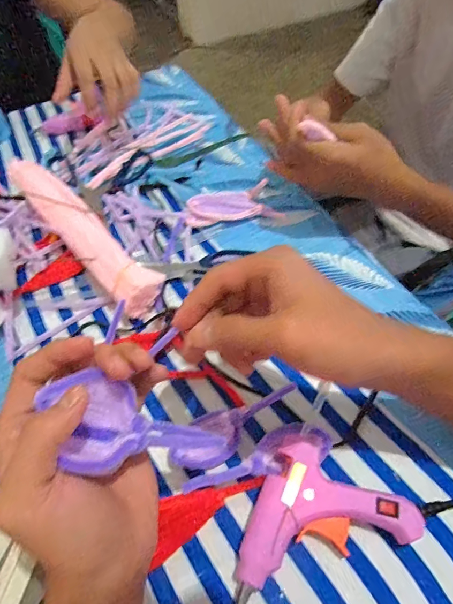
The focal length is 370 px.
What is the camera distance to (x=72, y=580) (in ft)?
0.592

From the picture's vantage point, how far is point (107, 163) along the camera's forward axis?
559 mm

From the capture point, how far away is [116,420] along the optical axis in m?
0.234

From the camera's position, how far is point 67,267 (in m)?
0.443

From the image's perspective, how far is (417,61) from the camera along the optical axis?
1.979 ft

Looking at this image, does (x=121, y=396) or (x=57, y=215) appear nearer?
(x=121, y=396)

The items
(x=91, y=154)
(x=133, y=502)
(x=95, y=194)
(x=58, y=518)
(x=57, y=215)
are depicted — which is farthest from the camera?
(x=91, y=154)

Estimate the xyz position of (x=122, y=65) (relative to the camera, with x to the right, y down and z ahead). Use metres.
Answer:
(-0.142, -0.324, 0.509)

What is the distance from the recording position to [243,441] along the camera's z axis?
1.059 ft

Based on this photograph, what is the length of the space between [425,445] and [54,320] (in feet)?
1.266

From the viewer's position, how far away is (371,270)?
0.419 metres

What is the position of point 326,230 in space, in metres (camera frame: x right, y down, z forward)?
(0.124, -0.089, 0.464)

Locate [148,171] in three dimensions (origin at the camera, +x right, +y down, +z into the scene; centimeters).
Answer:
(-11.4, -19.1, 54.3)

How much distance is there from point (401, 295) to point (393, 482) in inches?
7.48

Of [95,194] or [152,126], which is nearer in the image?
[95,194]

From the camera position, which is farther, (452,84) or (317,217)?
(452,84)

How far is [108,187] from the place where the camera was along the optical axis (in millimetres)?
531

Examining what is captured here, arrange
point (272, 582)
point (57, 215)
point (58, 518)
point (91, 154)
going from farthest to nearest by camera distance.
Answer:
point (91, 154) → point (57, 215) → point (272, 582) → point (58, 518)

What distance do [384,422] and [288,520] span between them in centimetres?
12.1

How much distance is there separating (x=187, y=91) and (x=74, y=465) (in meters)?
0.678

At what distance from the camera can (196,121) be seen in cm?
62.2

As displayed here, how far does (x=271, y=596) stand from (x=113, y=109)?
0.559 m

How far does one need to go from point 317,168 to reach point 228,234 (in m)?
0.136
